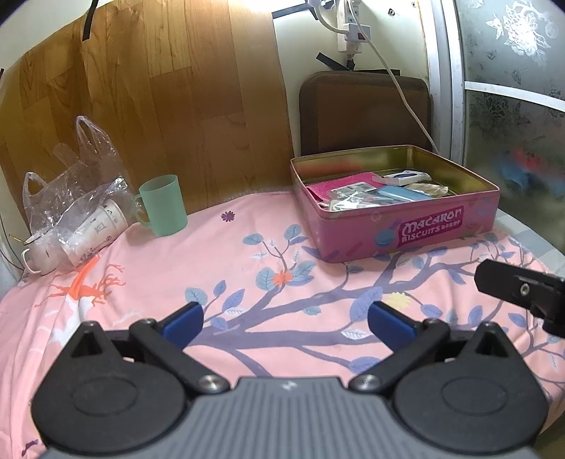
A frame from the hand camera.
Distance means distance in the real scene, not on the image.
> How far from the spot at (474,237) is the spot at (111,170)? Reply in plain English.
The spot at (111,170) and the spot at (474,237) sit about 705 mm from each other.
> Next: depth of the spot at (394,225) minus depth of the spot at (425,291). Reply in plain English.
Measured from the camera, the spot at (394,225) sits behind the spot at (425,291) by 48 mm.
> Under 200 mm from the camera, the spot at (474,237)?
No
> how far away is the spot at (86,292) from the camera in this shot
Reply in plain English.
The spot at (86,292) lies at roughly 317 mm from the camera.
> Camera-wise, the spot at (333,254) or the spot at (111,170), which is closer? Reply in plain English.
Between the spot at (333,254) and the spot at (111,170), the lens is nearest to the spot at (333,254).
